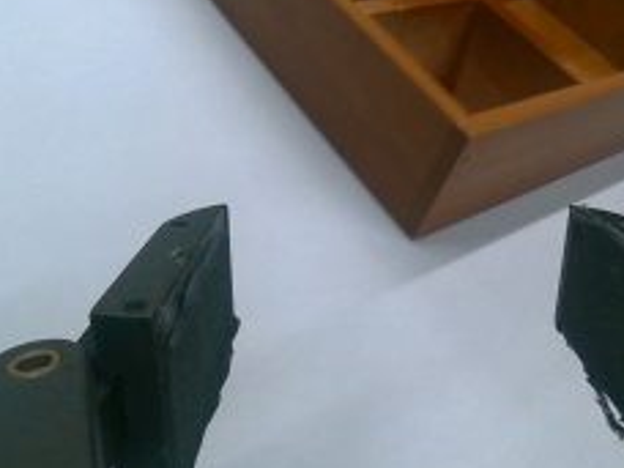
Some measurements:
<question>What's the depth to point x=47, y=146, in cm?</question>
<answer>20.4</answer>
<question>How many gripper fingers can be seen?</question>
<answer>Two.</answer>
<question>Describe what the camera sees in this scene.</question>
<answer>A brown wooden box with divided compartments sits on a plain white surface, partly cut off at the top right. Two dark gripper fingers reach in from the lower left and the right edge. The open space between the fingers shows only the white surface and a soft shadow.</answer>
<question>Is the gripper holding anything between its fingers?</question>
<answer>No, nothing.</answer>
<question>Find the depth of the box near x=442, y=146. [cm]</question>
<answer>18.0</answer>
